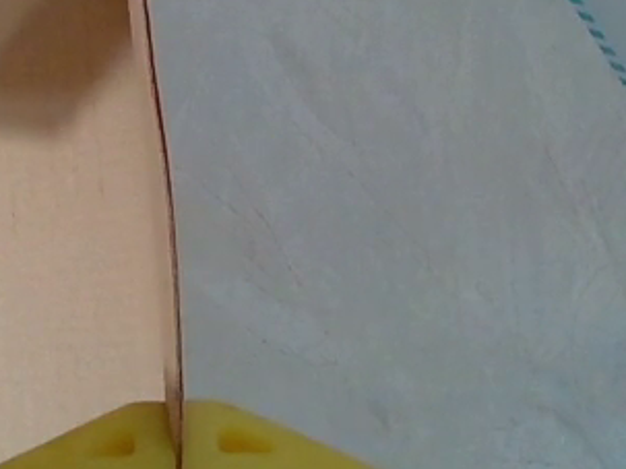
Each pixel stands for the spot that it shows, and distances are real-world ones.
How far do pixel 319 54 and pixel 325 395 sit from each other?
0.12 metres

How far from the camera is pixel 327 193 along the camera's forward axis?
11.06 inches

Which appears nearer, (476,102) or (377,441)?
(377,441)

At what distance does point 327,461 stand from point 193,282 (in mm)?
161

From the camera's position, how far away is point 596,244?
41.2 cm

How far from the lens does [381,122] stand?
307 millimetres

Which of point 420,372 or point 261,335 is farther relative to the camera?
point 420,372

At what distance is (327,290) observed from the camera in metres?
0.28

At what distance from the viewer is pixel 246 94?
259 millimetres

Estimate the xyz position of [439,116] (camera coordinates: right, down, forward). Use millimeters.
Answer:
(49, -48, 335)

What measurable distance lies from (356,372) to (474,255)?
8.4 centimetres

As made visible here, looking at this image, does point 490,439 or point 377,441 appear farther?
point 490,439

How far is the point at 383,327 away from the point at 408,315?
0.57 inches

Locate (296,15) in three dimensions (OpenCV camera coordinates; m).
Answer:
(-0.005, -0.076, 0.281)

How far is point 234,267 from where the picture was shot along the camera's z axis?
9.73 inches

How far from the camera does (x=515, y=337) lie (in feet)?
1.15

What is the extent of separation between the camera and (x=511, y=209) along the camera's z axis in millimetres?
363

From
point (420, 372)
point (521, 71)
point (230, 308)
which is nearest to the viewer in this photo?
point (230, 308)

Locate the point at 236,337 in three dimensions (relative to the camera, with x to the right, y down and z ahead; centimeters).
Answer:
(-2.3, 3.0, 24.5)

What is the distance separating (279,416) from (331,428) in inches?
0.88

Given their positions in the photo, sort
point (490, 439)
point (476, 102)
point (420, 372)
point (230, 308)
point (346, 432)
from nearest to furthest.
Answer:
point (230, 308)
point (346, 432)
point (420, 372)
point (490, 439)
point (476, 102)

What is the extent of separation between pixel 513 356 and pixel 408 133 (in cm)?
10.0

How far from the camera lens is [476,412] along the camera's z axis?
1.069 ft
